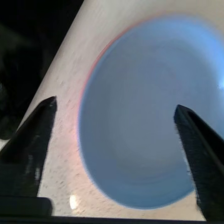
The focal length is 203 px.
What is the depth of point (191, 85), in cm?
25.0
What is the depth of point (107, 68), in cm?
20.7
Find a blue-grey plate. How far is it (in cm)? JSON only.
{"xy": [158, 109], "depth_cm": 24.7}
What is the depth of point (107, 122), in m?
0.225
